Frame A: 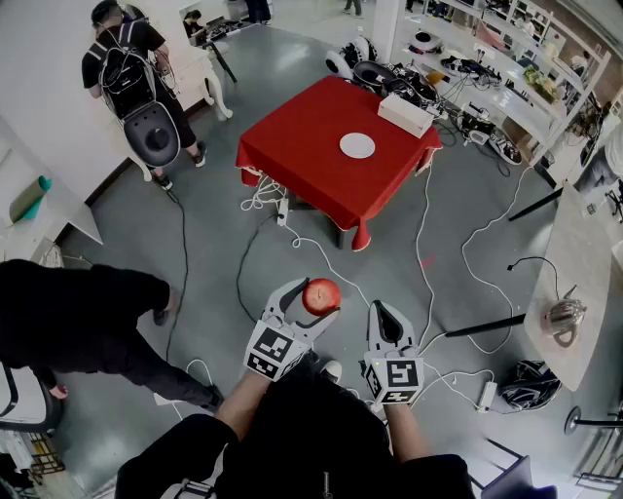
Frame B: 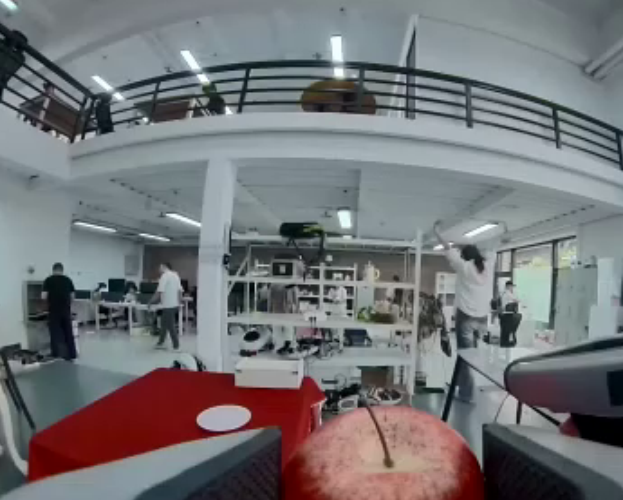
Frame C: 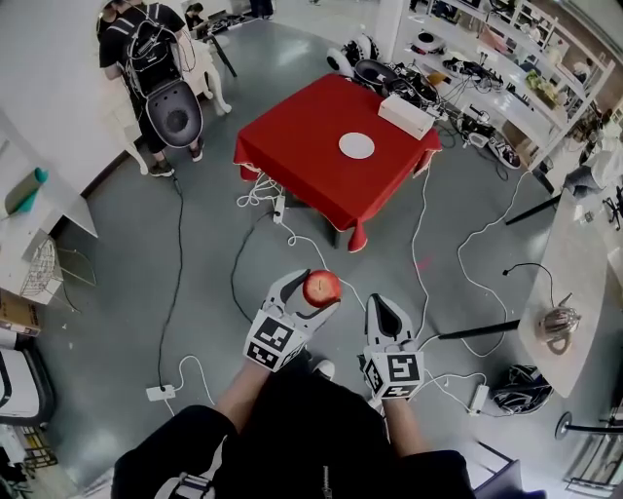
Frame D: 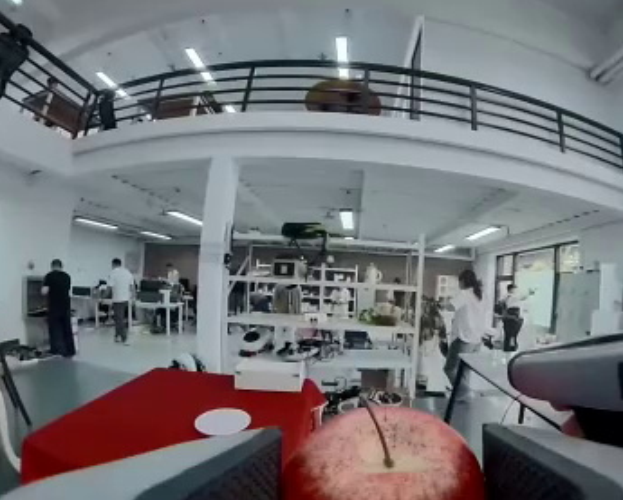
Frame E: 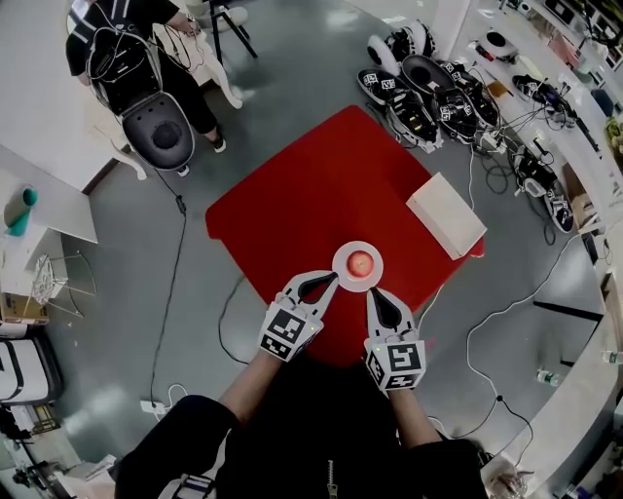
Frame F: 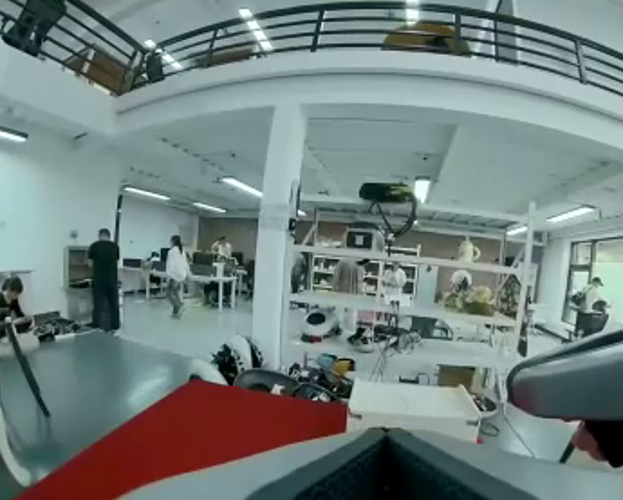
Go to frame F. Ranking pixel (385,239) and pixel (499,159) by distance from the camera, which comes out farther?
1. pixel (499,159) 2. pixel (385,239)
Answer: 1. pixel (499,159)
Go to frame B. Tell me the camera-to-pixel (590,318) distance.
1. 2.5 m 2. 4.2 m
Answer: 1. 2.5 m
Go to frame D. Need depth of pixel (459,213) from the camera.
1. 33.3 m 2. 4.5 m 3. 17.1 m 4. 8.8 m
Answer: 2. 4.5 m
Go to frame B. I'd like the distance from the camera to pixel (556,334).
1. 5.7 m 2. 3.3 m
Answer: 2. 3.3 m
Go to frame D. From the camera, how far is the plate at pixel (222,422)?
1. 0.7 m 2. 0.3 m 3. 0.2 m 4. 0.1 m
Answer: 1. 0.7 m
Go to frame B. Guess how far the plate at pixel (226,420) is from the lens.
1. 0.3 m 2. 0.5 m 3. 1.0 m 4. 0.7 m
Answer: 4. 0.7 m
